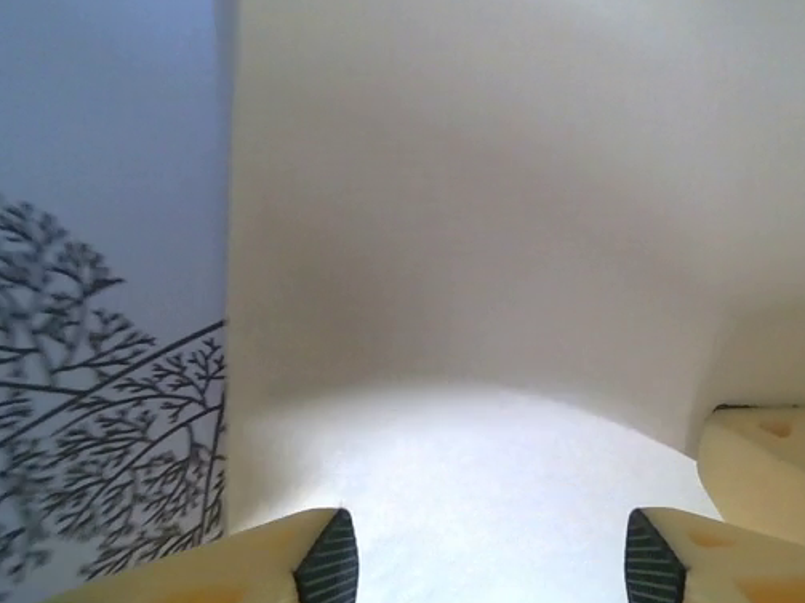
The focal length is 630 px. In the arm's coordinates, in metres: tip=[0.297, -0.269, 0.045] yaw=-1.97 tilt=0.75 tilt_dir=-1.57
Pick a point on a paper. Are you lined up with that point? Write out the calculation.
Paper: at (490, 243)
Where the gripper would land, going straight down: (387, 473)
Error right in the picture ≈ 0.025 m
Error up in the picture ≈ 0.041 m
Picture right, in the arm's axes = (cos(yaw), sin(yaw)) = (cos(-1.97), sin(-1.97)) = (-0.389, -0.921)
Picture up, in the arm's axes = (-sin(yaw), cos(yaw)) = (0.921, -0.389)
Move = error right * picture right + error up * picture up = 0.025 * (-0.389, -0.921) + 0.041 * (0.921, -0.389) = (0.028, -0.039) m
Target = tip + move = (0.297, -0.269) + (0.028, -0.039) = (0.325, -0.308) m
Distance to move = sqrt(0.028^2 + (-0.039)^2) = 0.048 m
Lined up (within 0.02 m)? 0.048 >= 0.02, so no
